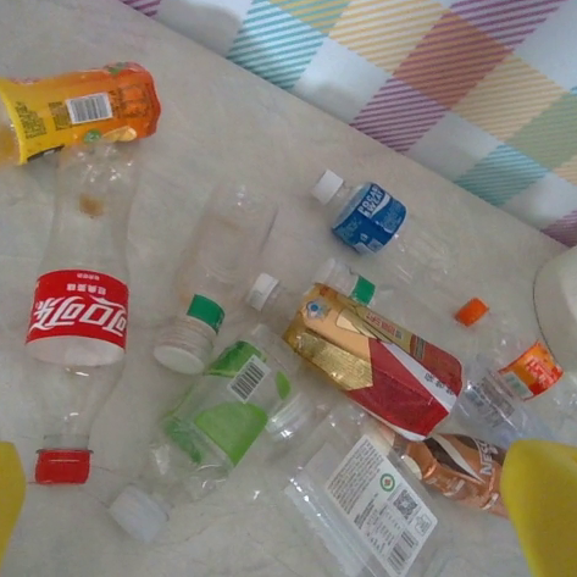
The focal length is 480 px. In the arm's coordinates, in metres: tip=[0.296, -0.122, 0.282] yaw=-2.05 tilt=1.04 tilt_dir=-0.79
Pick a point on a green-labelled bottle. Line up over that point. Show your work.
Green-labelled bottle: pixel (217, 419)
Going straight down, the gripper lands at: (62, 526)
Error right in the image ≈ 0.075 m
Error up in the image ≈ 0.062 m
Image right, in the arm's axes = (cos(yaw), sin(yaw)) = (cos(-2.05), sin(-2.05)) = (-0.461, -0.887)
Image up, in the arm's axes = (-sin(yaw), cos(yaw)) = (0.887, -0.461)
Move = error right × image right + error up × image up = 0.075 × (-0.461, -0.887) + 0.062 × (0.887, -0.461) = (0.020, -0.095) m
New position = tip + move = (0.296, -0.122) + (0.020, -0.095) = (0.316, -0.217) m
Length of the move = √(0.020² + (-0.095)²) = 0.097 m
Already lined up (within 0.02 m)? 0.097 ≥ 0.02, so no
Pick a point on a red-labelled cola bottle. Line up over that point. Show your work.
Red-labelled cola bottle: pixel (79, 314)
Going straight down, the gripper lands at: (62, 526)
Error right in the image ≈ -0.020 m, after correcting for the viewing angle (in raw pixels, the point is right of the landing spot)
Error up in the image ≈ 0.115 m
Image right, in the arm's axes = (cos(yaw), sin(yaw)) = (cos(-2.05), sin(-2.05)) = (-0.461, -0.887)
Image up, in the arm's axes = (-sin(yaw), cos(yaw)) = (0.887, -0.461)
Move = error right × image right + error up × image up = -0.020 × (-0.461, -0.887) + 0.115 × (0.887, -0.461) = (0.111, -0.035) m
New position = tip + move = (0.296, -0.122) + (0.111, -0.035) = (0.407, -0.157) m
Length of the move = √(0.111² + (-0.035)²) = 0.116 m
Already lined up (within 0.02 m)? 0.116 ≥ 0.02, so no
